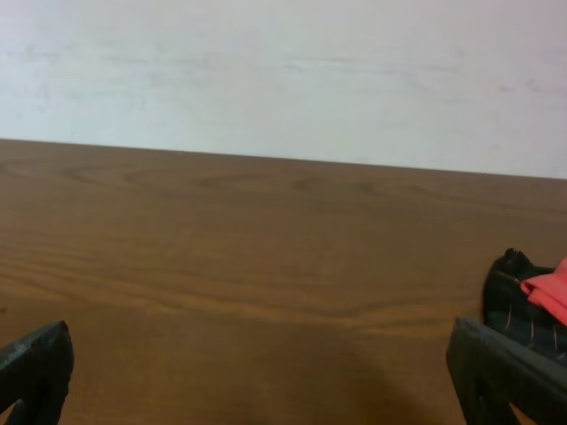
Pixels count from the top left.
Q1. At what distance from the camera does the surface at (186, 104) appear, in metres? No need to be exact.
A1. Roughly 0.57 metres

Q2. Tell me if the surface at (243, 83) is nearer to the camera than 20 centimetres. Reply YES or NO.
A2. NO

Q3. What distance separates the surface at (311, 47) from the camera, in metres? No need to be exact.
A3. Roughly 0.52 metres

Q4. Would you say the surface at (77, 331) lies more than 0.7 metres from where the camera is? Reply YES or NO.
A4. NO

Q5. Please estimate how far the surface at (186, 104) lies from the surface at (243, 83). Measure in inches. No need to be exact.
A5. Roughly 4 inches

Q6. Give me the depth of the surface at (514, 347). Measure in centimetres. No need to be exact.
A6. Roughly 8 centimetres

